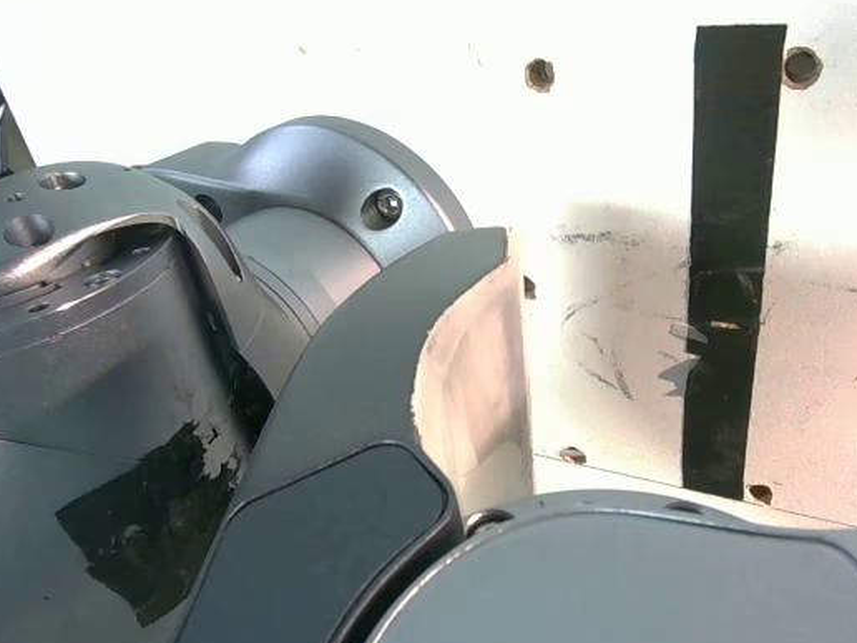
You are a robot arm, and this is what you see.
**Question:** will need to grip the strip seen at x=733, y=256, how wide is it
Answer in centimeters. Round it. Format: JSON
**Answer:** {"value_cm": 2}

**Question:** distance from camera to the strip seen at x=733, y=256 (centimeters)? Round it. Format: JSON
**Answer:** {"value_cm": 18}

